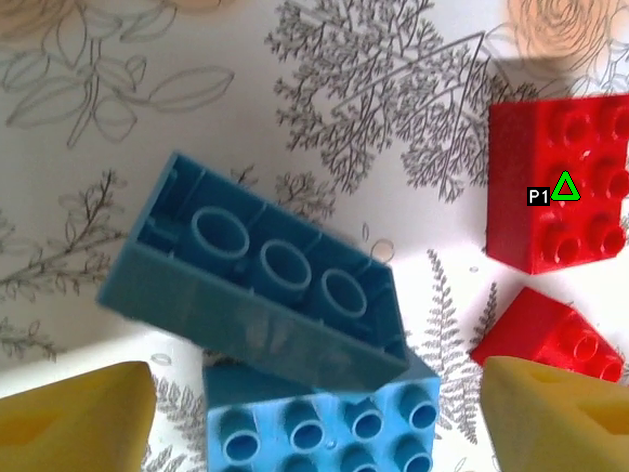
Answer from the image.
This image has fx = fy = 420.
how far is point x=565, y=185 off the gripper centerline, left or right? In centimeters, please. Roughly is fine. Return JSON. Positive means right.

{"right_cm": 7}

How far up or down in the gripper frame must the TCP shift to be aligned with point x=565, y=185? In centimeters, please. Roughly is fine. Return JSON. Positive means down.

{"down_cm": -3}

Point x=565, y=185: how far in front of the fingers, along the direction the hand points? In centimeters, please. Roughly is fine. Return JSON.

{"result_cm": 4}

